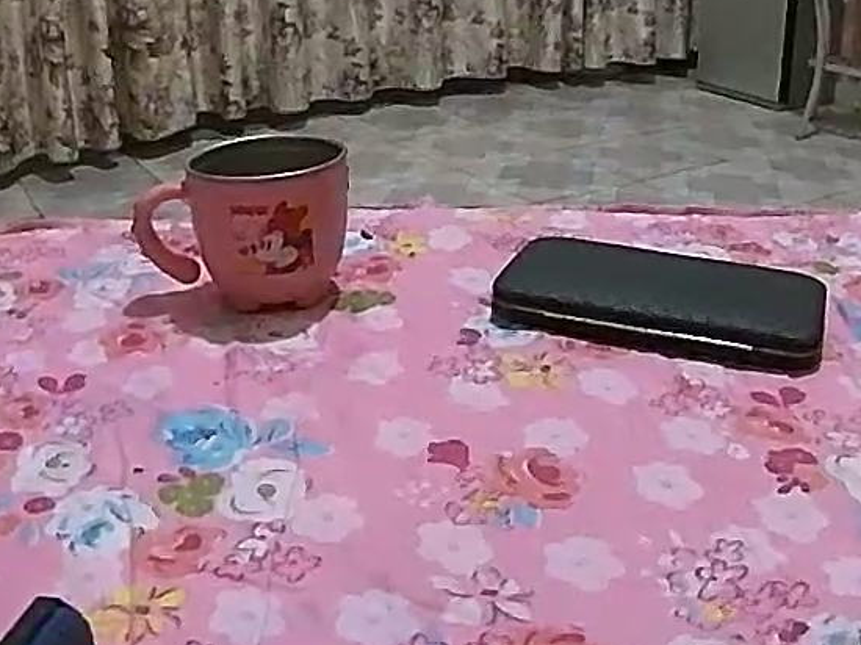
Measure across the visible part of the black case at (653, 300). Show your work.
Actual span ≈ 15.2 cm
Opposite edges: (498, 276), (822, 328)
Apparent span = √((822 − 498)² + (328 − 276)²) = 328 px
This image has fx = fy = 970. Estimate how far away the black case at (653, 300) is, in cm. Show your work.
Distance from the camera = focal length × actual span / apparent span = 970 × 15.2 / 328 = 45.0 cm
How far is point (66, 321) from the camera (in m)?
0.448
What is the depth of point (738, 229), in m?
0.545
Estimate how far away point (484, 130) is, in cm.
252.9
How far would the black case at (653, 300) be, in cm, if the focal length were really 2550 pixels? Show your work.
Distance from the camera = focal length × actual span / apparent span = 2550 × 15.2 / 328 = 118.2 cm
